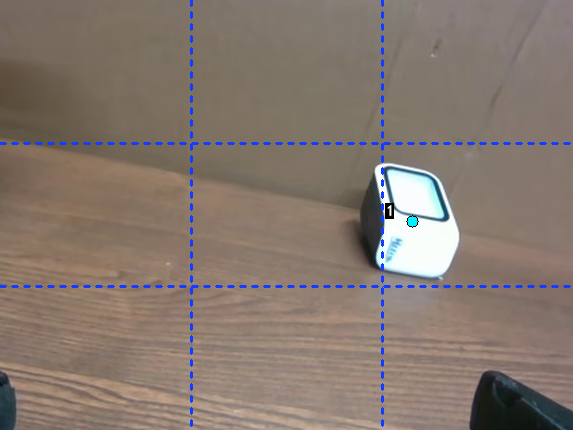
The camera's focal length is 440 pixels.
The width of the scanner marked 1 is 4.6 inches.
